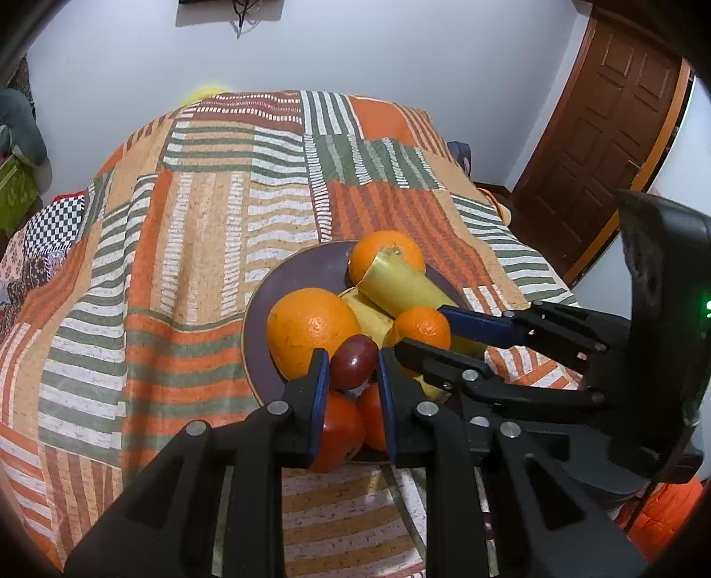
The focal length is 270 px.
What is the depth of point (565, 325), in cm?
12.7
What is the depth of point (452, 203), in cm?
38.2
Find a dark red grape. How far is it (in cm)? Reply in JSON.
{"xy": [354, 362], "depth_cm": 11.5}
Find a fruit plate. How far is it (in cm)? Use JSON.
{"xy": [319, 266], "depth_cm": 23.9}
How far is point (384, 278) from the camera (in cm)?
17.5
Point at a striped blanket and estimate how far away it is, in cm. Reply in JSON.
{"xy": [127, 286], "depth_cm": 15.6}
